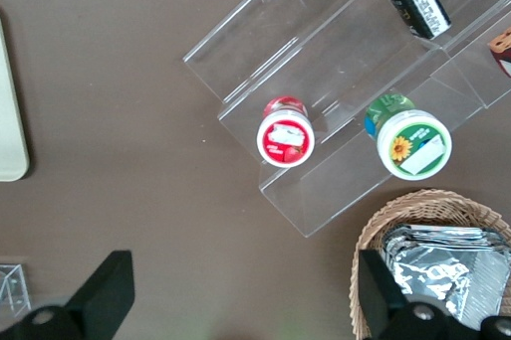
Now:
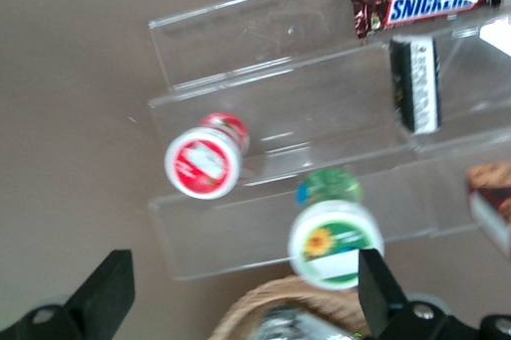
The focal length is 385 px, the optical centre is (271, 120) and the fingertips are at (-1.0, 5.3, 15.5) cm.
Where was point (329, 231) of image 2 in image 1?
[404, 137]
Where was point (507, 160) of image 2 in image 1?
out of view
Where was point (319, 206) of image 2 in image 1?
[387, 124]
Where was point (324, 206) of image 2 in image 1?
[390, 122]
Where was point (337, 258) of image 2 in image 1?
[420, 153]
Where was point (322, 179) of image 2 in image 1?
[379, 106]
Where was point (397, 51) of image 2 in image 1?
out of view
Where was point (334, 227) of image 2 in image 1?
[406, 132]
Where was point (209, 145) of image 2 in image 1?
[283, 123]
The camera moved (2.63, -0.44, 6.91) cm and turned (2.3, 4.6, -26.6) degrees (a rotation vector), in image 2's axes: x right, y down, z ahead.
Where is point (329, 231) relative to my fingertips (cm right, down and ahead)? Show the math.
In image 1: (404, 137)
Lens distortion: small
With the camera's turn undone = (404, 137) rotated by (-2.3, -4.6, 26.6) degrees = (347, 201)
Parallax in y = 201 − 231 = -30 px
Pixels from centre = 201 − 120 = 81 px
Depth = (focal length × move down − pixels from centre × move ahead) / parallax = (385 × (-0.44) − 81 × 6.91) / (-30) = (-169.4 − 559.71) / (-30) = -729.11 / (-30) = 24.3 cm
Right of the camera = (x − centre x) × depth / focal length = (329 − 271) × 24.3 / 385 = 3.7 cm
Down from the camera = (y − centre y) × depth / focal length = (231 − 120) × 24.3 / 385 = 7.0 cm
Offset = (right, down, depth) − fingertips = (3.7, 7.0, 24.3) − (-1.0, 5.3, 15.5) = (4.7, 1.7, 8.8) cm
Would closing now pinch that exact spot? no
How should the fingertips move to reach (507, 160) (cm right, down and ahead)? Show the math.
In image 1: out of view, so can't triangulate
Estimated depth ≈ 29.5 cm
Right of the camera ≈ 18.3 cm
Down from the camera ≈ 3.1 cm
Offset = (right, down, depth) − fingertips = (18.3, 3.1, 29.5) − (-1.0, 5.3, 15.5) = (19.3, -2.2, 14.0) cm
Would closing now pinch that exact spot? no
